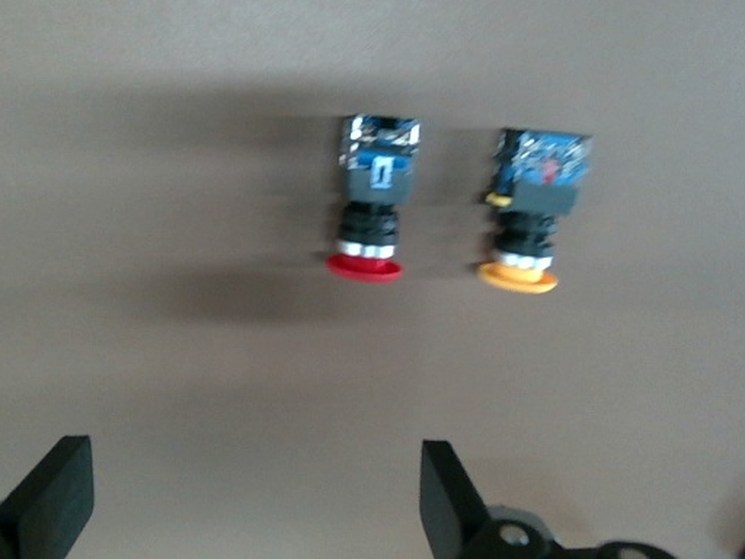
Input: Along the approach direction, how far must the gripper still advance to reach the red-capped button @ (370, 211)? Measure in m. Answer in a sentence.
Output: The along-axis distance from the fingertips to the red-capped button @ (370, 211) works out to 0.114 metres.
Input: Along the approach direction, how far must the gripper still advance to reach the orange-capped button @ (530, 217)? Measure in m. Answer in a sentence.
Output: The along-axis distance from the fingertips to the orange-capped button @ (530, 217) works out to 0.122 metres.
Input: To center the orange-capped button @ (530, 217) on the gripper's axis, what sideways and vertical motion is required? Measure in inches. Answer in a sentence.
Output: To center the orange-capped button @ (530, 217) on the tool axis, the gripper moves 5.0 inches right and 2.4 inches up.
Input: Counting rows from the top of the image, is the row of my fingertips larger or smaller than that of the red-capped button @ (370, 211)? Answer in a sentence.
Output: The row number is larger for the fingertips.
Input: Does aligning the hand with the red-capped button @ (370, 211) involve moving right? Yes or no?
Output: Yes
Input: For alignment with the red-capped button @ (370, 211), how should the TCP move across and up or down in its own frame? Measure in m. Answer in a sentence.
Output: The sideways and vertical offset from the gripper's axis to the red-capped button @ (370, 211) is 0.046 metres right and 0.065 metres up.
